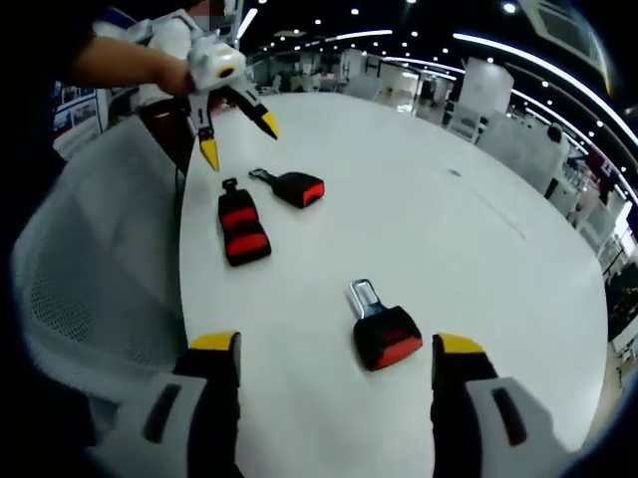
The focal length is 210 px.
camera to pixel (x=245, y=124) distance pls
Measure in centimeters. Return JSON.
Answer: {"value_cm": 64.1}
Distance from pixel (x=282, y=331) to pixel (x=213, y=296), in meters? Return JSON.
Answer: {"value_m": 0.084}
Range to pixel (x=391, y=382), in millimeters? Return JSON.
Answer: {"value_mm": 147}
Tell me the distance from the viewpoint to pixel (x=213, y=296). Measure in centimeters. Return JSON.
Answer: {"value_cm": 19.5}
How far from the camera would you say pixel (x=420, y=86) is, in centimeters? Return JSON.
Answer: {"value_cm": 348.1}
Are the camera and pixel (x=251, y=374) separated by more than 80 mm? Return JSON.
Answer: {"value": true}
